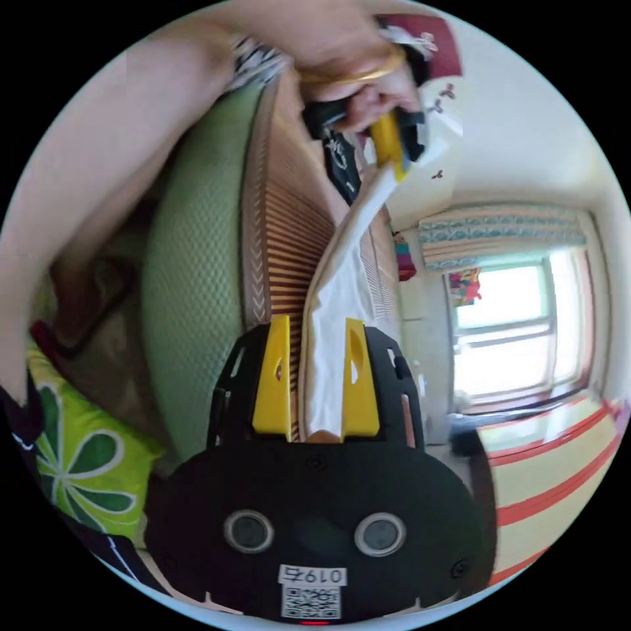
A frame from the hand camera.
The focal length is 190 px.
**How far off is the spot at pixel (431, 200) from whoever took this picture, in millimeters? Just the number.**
1618

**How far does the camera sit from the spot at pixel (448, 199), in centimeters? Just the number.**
159.2

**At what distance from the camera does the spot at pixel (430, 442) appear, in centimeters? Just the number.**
218.8

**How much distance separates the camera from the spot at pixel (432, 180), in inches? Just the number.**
50.1

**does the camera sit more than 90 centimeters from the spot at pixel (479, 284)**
yes

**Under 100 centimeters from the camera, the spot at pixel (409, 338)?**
no

